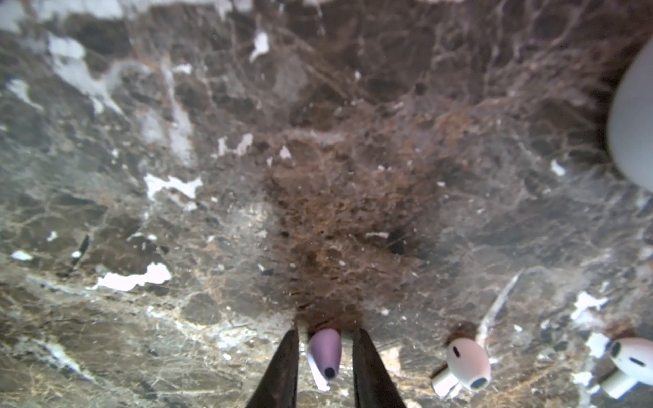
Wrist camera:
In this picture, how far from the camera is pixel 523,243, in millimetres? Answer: 81
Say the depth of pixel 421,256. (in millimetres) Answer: 84
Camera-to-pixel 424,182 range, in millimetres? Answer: 74
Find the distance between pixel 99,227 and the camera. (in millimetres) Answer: 83
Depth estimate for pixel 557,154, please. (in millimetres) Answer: 69
